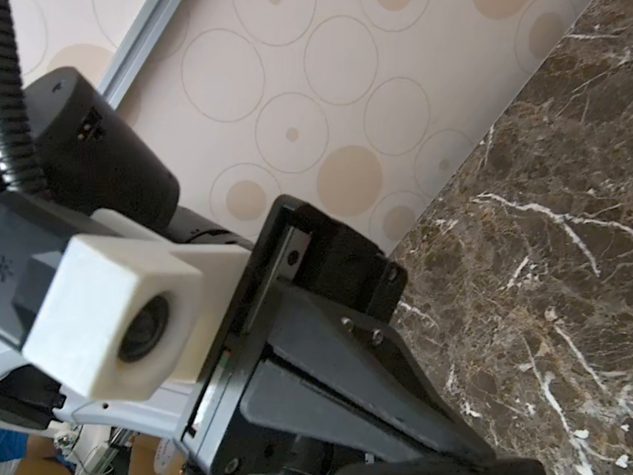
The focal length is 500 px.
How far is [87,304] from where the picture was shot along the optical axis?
0.366ft

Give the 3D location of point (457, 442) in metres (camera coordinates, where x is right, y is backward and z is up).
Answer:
(0.043, -0.142, -0.058)

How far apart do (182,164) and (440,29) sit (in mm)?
397

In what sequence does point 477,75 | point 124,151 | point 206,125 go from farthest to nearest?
point 477,75, point 206,125, point 124,151

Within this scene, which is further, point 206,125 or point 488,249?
point 206,125

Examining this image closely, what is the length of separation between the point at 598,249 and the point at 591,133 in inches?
6.08

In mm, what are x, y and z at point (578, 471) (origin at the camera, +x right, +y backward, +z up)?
(216, -374, -180)

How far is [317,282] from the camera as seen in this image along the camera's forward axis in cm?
19.9

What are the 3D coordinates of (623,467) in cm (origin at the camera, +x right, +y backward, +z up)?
(23.9, -34.9, -16.7)

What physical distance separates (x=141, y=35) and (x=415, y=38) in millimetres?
352

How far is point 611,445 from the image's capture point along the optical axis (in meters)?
0.364

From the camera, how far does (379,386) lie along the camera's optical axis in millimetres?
152

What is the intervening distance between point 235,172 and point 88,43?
221 millimetres

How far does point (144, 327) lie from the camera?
125 mm

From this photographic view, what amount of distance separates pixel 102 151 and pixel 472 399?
0.426 metres

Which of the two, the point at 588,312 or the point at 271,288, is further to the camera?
the point at 588,312

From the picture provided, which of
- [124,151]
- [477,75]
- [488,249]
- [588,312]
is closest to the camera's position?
[124,151]

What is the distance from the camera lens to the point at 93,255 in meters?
0.111

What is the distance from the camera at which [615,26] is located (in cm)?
61.2

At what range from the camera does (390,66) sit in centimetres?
71.7

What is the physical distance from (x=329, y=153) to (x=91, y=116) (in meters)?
0.557

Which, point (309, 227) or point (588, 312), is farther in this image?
point (588, 312)

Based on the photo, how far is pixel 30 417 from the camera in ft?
1.481
